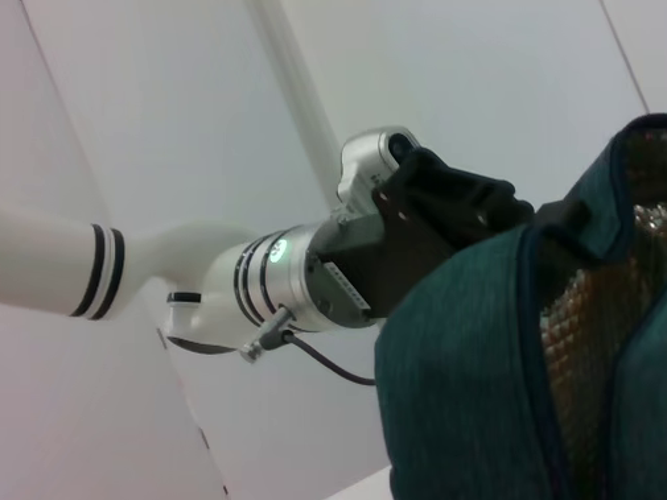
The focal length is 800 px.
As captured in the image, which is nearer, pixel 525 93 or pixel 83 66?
pixel 525 93

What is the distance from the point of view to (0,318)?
1.450 m

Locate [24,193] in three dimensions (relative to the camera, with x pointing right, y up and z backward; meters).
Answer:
(-0.544, 0.101, -1.457)

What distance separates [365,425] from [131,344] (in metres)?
0.454

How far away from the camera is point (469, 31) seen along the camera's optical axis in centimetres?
87.0

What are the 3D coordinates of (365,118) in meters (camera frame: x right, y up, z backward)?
(0.048, 0.202, -1.215)

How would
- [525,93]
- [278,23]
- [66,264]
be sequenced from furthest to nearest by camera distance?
[278,23] → [525,93] → [66,264]

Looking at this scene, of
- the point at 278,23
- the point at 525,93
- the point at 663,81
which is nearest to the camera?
the point at 663,81

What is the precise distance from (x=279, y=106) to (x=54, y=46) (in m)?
0.407

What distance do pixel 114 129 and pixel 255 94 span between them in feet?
0.852

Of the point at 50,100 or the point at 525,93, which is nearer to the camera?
the point at 525,93

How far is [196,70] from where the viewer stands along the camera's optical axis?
1.462m

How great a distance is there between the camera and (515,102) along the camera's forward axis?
843mm

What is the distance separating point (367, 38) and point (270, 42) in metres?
0.414

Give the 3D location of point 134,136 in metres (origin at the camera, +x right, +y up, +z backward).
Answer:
(-0.358, 0.205, -1.466)

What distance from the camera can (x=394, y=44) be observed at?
3.384 feet

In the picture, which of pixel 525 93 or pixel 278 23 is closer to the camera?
pixel 525 93

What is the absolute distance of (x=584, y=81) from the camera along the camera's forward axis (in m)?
0.736

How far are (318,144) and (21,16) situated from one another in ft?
1.872

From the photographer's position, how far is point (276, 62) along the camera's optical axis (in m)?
1.483

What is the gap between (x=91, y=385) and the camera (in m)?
1.477

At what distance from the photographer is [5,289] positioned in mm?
456

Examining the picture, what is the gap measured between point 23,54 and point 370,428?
0.922 m
